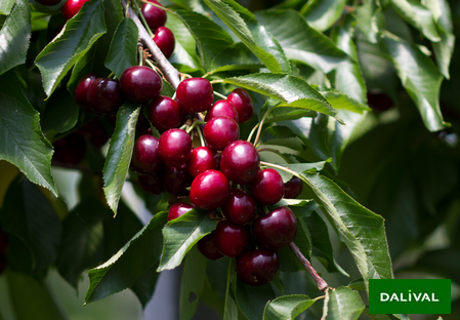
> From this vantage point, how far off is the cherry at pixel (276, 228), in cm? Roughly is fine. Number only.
35
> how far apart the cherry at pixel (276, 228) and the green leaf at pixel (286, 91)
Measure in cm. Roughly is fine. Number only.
9
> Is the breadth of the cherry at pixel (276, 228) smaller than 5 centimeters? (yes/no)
yes
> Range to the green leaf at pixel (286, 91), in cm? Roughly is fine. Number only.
38
